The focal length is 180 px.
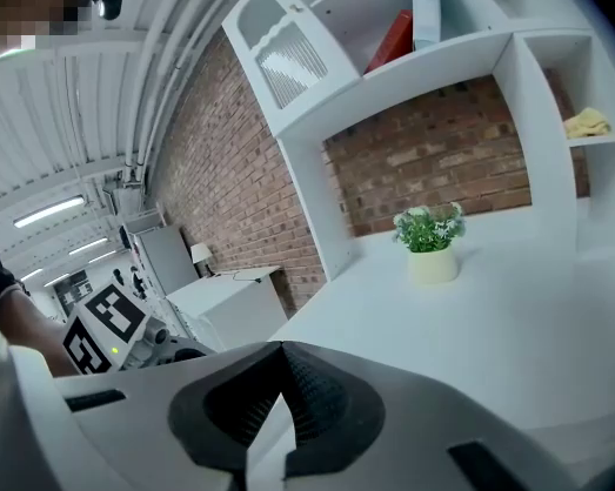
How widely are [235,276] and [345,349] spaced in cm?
113.6

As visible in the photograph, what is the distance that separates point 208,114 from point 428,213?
1527 mm

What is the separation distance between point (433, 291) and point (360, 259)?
358 mm

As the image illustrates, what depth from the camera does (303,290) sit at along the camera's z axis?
3.730 ft

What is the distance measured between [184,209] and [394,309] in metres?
2.271

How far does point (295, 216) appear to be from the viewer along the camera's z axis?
3.207 ft

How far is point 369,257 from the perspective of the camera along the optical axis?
26.83 inches

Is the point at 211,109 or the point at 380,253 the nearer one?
the point at 380,253

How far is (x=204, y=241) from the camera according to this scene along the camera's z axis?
5.737ft

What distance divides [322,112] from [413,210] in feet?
1.194

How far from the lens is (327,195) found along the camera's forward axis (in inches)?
26.49

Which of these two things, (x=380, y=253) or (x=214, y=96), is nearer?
(x=380, y=253)

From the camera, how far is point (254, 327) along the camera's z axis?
93.6 centimetres

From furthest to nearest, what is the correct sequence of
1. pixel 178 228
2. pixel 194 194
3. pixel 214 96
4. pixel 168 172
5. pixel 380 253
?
pixel 178 228
pixel 168 172
pixel 194 194
pixel 214 96
pixel 380 253

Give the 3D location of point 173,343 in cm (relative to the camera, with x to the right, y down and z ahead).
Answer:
(-16.2, 12.0, 16.1)

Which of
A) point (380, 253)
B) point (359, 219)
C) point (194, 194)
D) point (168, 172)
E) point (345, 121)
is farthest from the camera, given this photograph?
point (168, 172)

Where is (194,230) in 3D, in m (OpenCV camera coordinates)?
(-1.302, -0.186, 1.810)

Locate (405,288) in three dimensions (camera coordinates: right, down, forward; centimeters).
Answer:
(24.3, 10.3, 41.0)

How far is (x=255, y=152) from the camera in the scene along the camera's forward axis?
963mm

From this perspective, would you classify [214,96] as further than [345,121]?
Yes

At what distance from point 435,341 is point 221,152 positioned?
1.466 m

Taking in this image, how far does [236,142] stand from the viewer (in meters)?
1.014

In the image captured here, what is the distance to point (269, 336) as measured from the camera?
1.011 m
